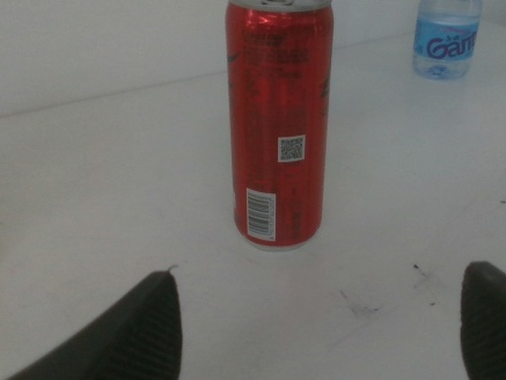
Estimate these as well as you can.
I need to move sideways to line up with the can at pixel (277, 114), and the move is 1.7 cm left.
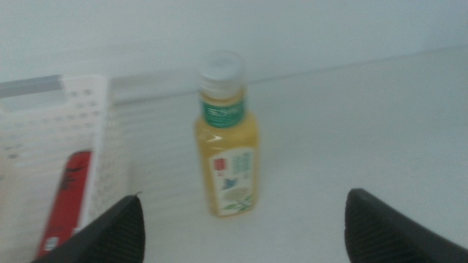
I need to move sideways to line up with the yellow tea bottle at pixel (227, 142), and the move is 1.0 cm left.
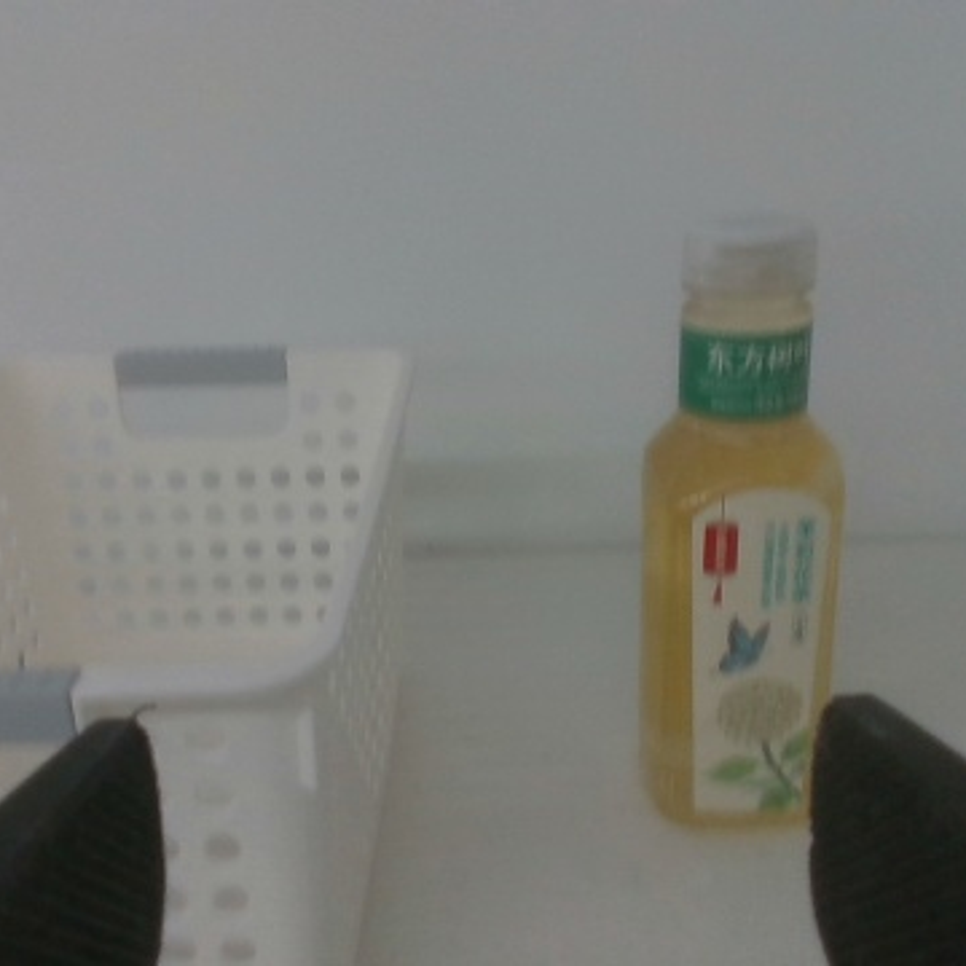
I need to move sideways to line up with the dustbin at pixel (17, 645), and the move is 18.7 cm left.
